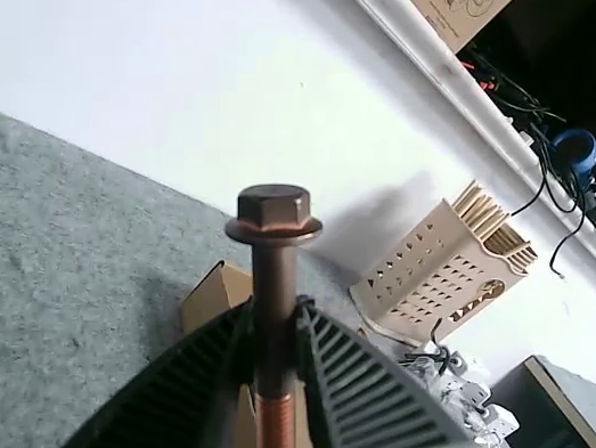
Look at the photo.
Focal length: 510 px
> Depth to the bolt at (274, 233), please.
It's 10.8 cm away.
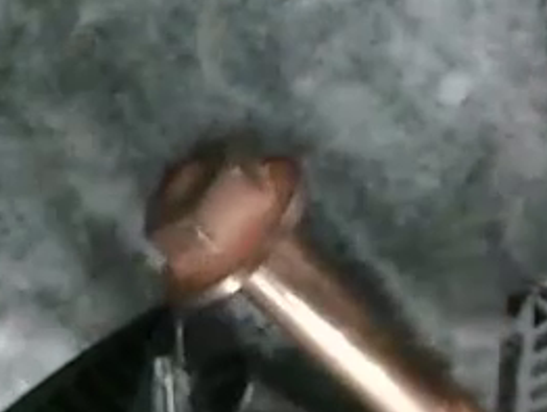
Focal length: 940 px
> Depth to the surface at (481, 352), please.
It's 13.3 cm away.
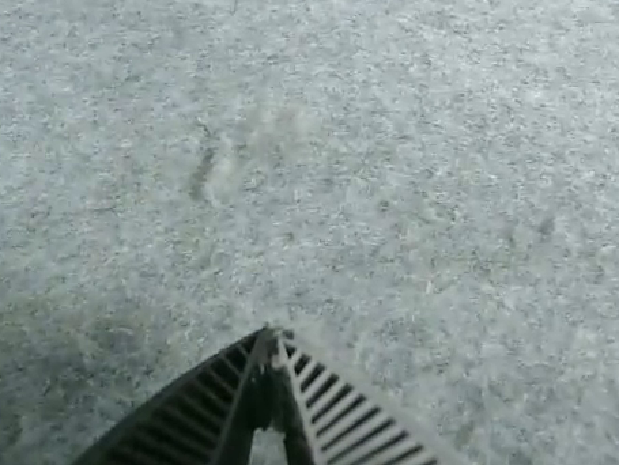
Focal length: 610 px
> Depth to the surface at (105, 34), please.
It's 32.2 cm away.
